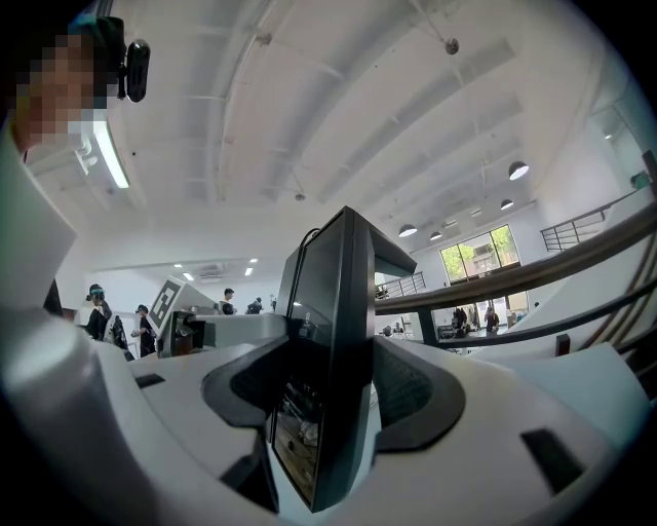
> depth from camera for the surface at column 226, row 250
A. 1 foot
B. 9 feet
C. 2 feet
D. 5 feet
B
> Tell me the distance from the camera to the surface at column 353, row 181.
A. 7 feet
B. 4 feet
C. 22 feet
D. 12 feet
D
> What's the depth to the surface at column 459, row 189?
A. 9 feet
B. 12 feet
B
